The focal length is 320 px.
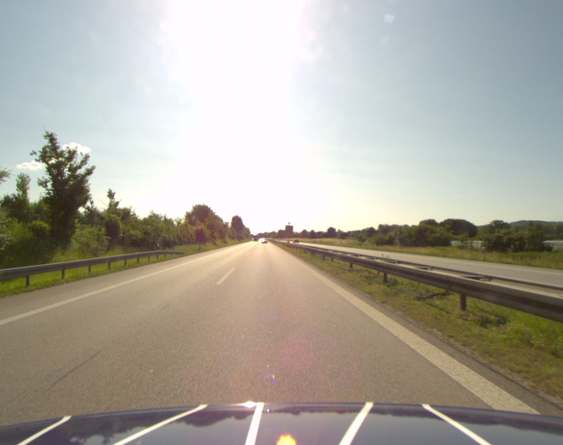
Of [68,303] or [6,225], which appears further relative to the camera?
[6,225]

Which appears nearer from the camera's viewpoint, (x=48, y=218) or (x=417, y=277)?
(x=417, y=277)

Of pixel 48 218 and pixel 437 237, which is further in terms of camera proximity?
pixel 437 237

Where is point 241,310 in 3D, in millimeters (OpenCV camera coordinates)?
(-975, 2058, 7367)

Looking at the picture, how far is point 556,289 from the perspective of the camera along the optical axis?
11.1 metres

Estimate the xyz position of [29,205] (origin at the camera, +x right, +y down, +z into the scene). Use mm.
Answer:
(-17722, -1189, 21519)

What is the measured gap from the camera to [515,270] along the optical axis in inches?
695

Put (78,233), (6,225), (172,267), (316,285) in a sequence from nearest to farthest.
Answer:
(316,285) → (6,225) → (172,267) → (78,233)

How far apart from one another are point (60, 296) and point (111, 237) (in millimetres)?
19781

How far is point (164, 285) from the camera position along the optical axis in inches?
446

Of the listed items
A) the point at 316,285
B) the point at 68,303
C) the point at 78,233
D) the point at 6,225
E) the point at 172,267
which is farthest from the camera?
the point at 78,233

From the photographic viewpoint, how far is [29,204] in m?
21.2

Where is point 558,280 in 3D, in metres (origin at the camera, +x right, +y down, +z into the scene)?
(11.08, 2.37, 13.66)

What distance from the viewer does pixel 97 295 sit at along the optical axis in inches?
380

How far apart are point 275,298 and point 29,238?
18535 mm

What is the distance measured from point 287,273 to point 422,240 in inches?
1736

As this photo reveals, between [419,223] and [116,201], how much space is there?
152ft

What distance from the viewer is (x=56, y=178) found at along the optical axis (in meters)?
20.0

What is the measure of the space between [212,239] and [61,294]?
2488 inches

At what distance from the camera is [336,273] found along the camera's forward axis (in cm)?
1396

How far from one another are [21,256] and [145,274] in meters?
6.67

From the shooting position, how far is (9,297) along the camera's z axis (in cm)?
929

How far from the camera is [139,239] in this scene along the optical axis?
31.3 m
